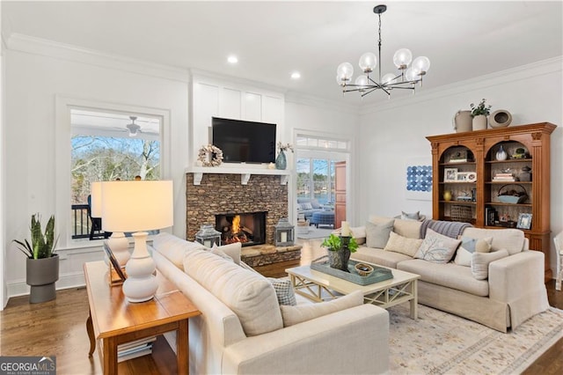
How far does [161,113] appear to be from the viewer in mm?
4883

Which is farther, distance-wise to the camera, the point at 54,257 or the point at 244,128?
the point at 244,128

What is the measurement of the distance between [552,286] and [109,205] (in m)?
5.24

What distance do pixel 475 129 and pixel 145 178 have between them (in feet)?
18.9

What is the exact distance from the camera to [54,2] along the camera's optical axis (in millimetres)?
3137

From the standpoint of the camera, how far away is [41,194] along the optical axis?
4039 mm

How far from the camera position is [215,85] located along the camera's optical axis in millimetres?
5270

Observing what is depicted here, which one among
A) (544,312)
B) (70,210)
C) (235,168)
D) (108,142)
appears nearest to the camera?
(544,312)

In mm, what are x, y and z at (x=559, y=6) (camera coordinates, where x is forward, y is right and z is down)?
(3201, 2765, -1801)

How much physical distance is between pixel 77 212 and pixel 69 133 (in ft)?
6.22

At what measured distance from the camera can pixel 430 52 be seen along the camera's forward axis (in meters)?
4.33

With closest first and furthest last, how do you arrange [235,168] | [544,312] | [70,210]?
[544,312] < [70,210] < [235,168]

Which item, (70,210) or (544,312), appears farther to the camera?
(70,210)

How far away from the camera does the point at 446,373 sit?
7.48 feet

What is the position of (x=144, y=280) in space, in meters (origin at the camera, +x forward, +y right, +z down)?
(1.86, -0.79, 0.54)

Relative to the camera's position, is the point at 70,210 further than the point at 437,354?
Yes

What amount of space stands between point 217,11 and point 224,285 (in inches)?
111

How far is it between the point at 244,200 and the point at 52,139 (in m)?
2.87

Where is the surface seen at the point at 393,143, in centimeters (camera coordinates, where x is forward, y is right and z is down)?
(679, 237, -94)

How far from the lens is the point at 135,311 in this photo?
173cm

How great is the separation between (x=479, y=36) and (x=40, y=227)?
5821 mm

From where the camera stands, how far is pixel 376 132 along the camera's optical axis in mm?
7148

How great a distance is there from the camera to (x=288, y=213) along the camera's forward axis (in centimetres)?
639
